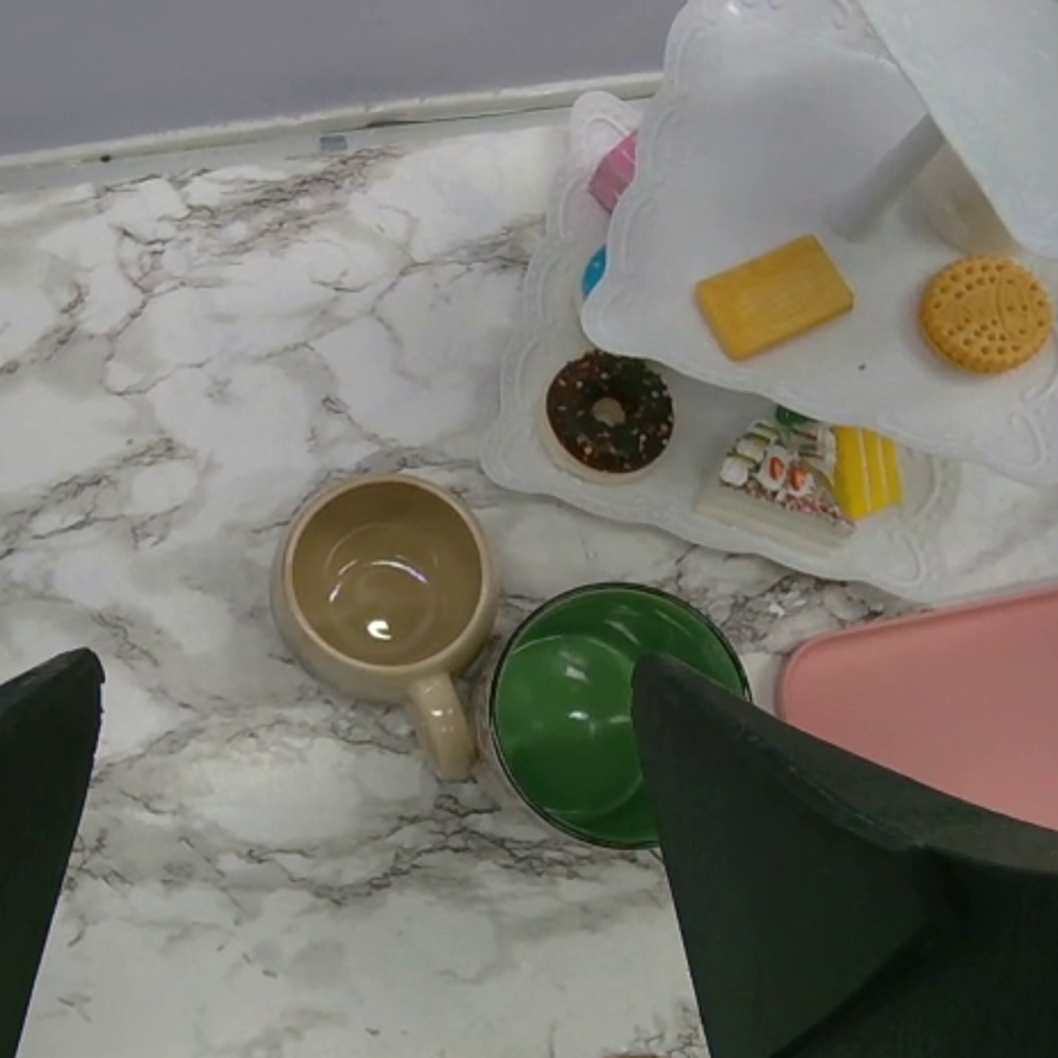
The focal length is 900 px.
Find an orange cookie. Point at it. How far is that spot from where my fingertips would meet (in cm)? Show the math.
Where the fingertips would meet: pixel (364, 673), depth ~ 14.9 cm
Orange cookie: pixel (986, 314), depth ~ 35.3 cm
Forward = object depth - fingertip depth = 35.3 - 14.9 = 20.4 cm
Right of the fingertips ~ 23.8 cm
Down from the fingertips ~ -11.6 cm
Distance = sqrt(forward**2 + right**2 + down**2) = sqrt(20.4**2 + 23.8**2 + (-11.6)**2) = 33.4 cm
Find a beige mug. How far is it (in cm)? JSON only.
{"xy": [387, 583], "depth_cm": 44.3}
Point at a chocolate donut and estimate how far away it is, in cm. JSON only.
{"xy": [608, 412], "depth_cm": 46.2}
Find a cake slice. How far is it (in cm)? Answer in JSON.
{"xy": [803, 469], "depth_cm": 43.9}
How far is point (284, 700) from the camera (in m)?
0.444
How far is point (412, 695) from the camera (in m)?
0.374
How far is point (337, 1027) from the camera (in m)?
0.411
